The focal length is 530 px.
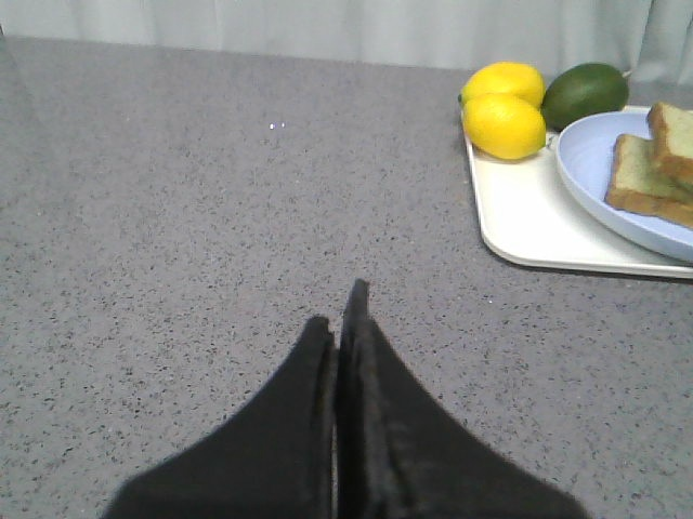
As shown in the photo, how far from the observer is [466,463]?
6.5 cm

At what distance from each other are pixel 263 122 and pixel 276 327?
27.4 cm

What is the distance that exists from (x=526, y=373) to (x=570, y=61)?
1.542ft

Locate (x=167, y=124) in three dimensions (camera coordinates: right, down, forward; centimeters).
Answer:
(-18.1, -11.4, 54.0)

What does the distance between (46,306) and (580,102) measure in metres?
0.482

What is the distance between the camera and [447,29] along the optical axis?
637mm

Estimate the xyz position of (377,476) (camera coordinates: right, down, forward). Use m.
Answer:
(0.004, 0.029, 0.065)

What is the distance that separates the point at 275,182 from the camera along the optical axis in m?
0.472

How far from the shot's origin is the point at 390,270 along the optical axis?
39.1cm

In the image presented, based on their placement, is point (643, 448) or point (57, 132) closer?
point (643, 448)

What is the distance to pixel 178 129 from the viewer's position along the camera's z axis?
535 millimetres

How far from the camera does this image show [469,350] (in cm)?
33.7

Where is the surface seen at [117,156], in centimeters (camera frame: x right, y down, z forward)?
(-21.1, -7.5, 49.4)

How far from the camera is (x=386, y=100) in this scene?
1.969 ft

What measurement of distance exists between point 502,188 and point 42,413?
0.380 metres

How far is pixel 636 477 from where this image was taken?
279 millimetres

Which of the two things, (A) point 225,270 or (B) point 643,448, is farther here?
(A) point 225,270

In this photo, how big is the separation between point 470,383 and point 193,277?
0.201 metres

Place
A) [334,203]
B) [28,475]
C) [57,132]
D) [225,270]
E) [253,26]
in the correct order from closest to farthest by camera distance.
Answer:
[28,475]
[225,270]
[334,203]
[57,132]
[253,26]

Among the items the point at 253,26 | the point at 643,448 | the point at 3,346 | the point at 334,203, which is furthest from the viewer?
the point at 253,26

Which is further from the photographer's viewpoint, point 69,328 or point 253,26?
point 253,26

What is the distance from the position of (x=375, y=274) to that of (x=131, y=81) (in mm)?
400

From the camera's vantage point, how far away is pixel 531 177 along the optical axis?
0.488 meters
